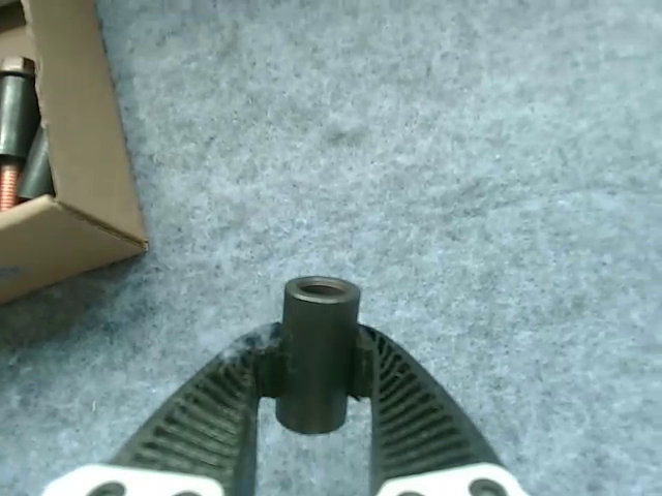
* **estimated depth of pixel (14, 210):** 5 in
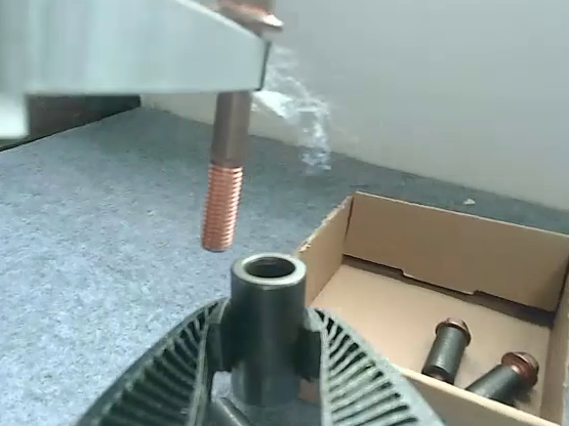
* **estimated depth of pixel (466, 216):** 12 in
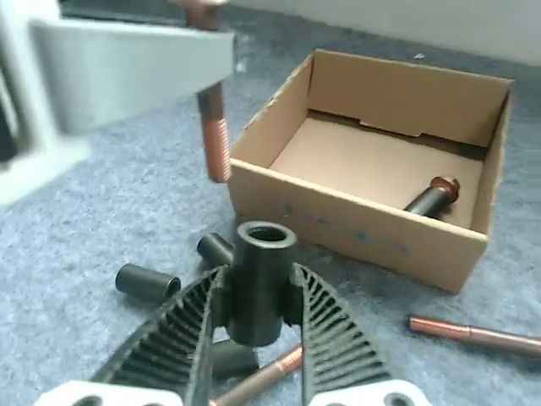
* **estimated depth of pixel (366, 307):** 9 in
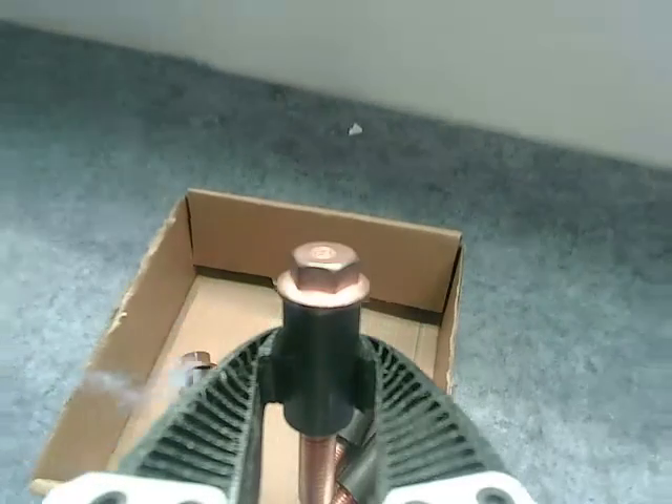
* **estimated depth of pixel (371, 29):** 13 in
